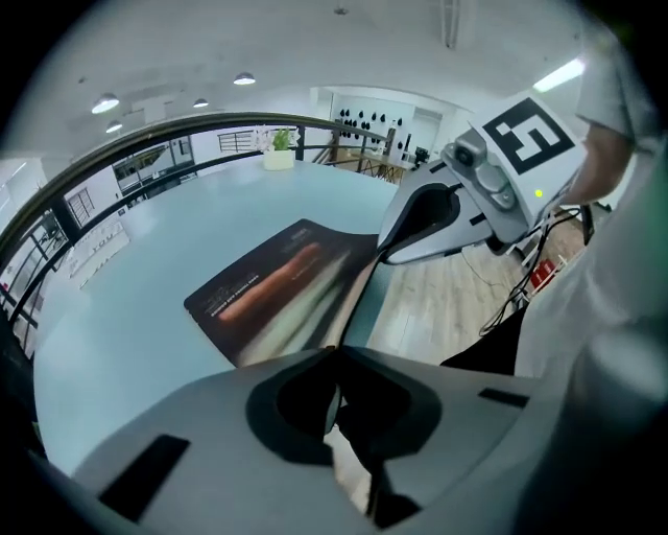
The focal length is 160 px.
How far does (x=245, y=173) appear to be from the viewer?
1.602ft

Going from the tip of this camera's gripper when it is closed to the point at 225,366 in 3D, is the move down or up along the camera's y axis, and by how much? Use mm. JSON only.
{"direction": "down", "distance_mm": 31}

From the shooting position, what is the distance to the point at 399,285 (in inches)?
48.51

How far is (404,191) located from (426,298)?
1.278 metres

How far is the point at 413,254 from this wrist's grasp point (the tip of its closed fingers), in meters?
0.093

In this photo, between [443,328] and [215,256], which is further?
[443,328]

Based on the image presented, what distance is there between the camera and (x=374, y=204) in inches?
15.31

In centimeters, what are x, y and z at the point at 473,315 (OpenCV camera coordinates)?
(121.7, 41.4, 108.7)

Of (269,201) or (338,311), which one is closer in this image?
(338,311)

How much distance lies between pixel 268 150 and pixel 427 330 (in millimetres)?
1355

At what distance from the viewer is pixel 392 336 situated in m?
0.922

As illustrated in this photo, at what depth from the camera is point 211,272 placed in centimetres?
17.1

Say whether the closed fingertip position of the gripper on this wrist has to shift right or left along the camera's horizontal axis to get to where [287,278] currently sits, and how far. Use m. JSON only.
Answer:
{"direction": "left", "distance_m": 0.064}

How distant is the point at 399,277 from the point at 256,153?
137.9cm

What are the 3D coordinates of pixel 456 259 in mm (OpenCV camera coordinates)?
(1492, -102, 1645)

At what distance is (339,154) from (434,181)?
4.389 m

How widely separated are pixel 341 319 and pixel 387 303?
3.399 feet

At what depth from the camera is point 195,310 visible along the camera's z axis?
13.3 centimetres

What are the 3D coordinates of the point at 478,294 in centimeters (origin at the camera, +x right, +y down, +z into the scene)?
(148.1, 27.0, 127.7)

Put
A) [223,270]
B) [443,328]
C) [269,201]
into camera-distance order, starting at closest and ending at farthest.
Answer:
[223,270]
[269,201]
[443,328]

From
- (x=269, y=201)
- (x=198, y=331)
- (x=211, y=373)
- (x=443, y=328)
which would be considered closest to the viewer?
(x=211, y=373)

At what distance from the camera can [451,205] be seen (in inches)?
4.58

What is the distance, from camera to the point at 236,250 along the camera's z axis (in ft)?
0.670

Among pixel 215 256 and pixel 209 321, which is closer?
pixel 209 321

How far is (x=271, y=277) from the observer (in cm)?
17.9

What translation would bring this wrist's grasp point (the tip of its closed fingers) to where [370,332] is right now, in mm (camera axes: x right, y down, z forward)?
(28, 13, 42)

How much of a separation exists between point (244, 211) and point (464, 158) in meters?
0.348
